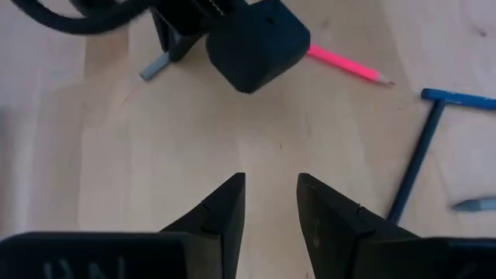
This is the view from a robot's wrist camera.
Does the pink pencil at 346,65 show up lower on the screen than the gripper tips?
No.
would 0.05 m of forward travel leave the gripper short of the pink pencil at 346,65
yes
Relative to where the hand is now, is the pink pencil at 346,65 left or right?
The pink pencil at 346,65? right.
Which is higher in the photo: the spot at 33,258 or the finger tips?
The finger tips are higher in the photo.
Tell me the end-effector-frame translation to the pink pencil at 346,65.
Shift 0.068 m to the right, 0.045 m up and 0.118 m forward.
